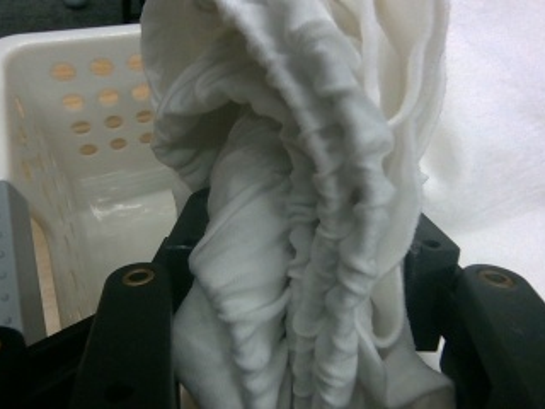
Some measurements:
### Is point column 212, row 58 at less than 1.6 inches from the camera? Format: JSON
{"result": false}

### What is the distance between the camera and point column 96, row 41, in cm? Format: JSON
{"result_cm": 14.4}

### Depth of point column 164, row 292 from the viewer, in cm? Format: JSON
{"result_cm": 6.9}

